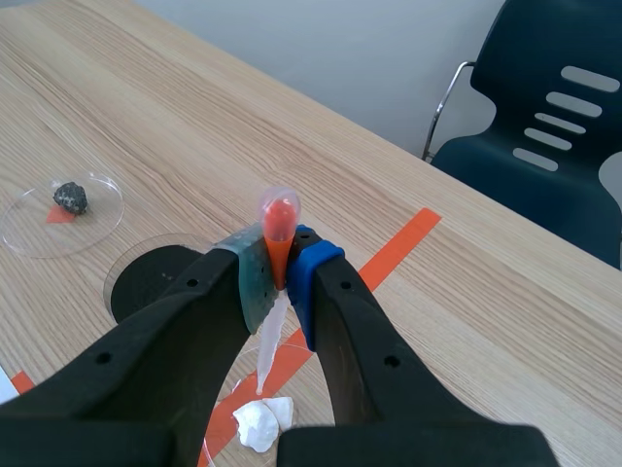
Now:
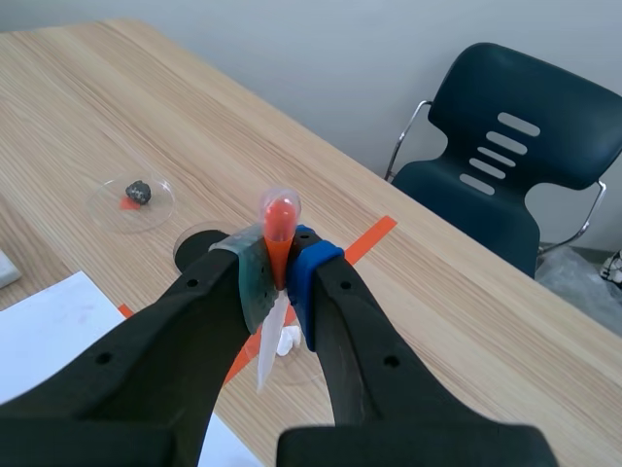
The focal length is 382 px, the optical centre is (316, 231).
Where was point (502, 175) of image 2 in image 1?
[568, 146]
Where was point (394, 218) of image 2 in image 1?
[436, 211]
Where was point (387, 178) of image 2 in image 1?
[424, 159]
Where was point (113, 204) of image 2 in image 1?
[37, 217]
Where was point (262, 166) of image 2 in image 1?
[251, 151]
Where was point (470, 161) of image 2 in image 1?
[526, 131]
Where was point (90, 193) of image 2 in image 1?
[9, 203]
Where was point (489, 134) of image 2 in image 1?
[550, 96]
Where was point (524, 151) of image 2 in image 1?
[597, 112]
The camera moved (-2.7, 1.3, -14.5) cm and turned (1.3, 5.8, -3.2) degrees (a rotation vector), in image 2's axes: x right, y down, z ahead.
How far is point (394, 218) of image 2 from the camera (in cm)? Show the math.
Match in image 1: (436, 211)
Lens distortion: small
Without the rotation = (436, 211) rotated by (-1.3, -5.8, 3.2) degrees = (395, 226)
Parallax in y = 226 - 218 = 8 px, too small to triangulate
Depth ~ 51.2 cm
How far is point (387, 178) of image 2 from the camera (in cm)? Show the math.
Match in image 1: (424, 159)
Lens distortion: small
Without the rotation = (424, 159) rotated by (-1.3, -5.8, 3.2) degrees = (386, 174)
Parallax in y = 174 - 178 = -4 px, too small to triangulate
Depth ~ 116.1 cm
